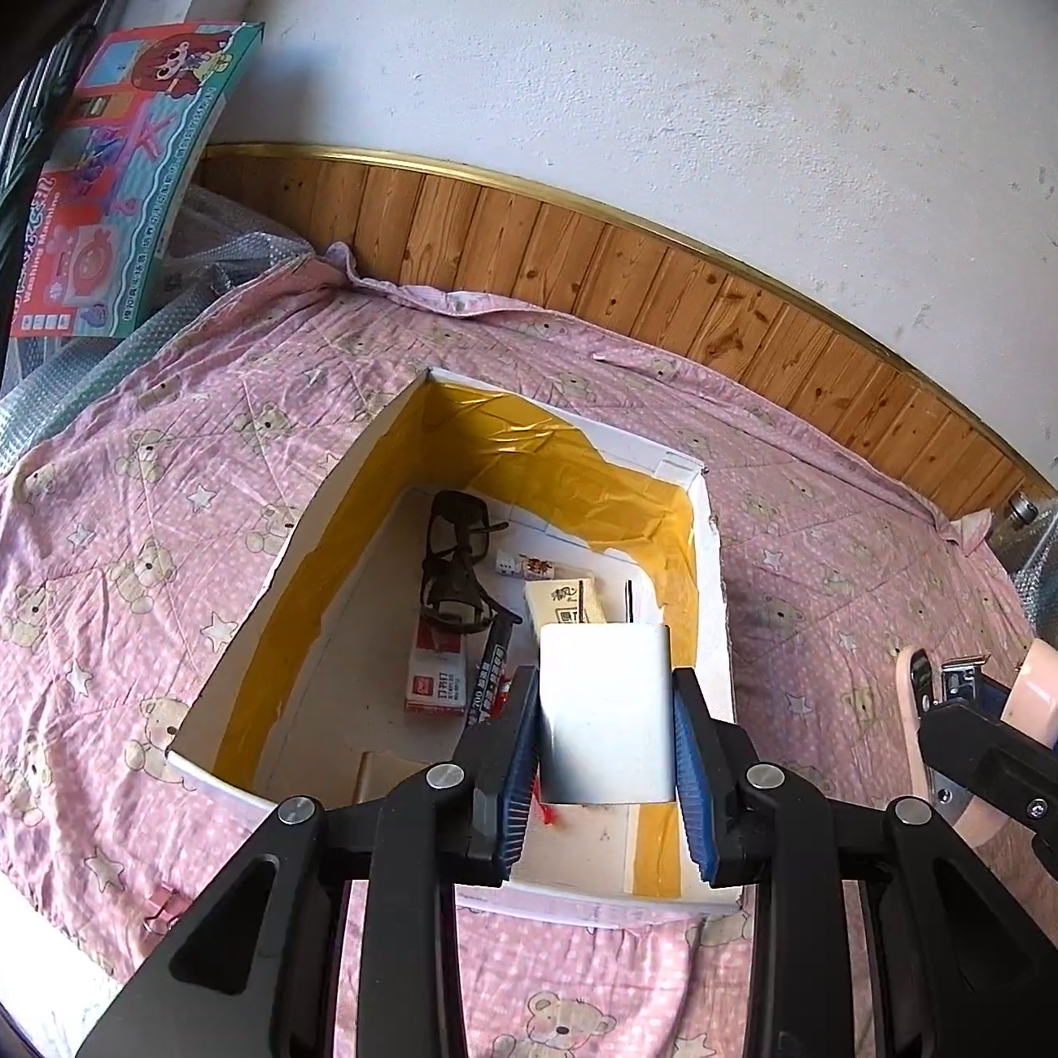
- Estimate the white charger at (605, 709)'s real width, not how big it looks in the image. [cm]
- 2.9 centimeters
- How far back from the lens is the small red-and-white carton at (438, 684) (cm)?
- 28.8 centimeters
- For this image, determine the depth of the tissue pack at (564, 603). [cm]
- 35.5 centimeters
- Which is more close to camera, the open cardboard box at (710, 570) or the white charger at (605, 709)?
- the white charger
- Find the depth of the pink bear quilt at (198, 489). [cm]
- 31.5 centimeters
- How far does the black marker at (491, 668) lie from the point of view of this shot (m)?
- 0.298 meters
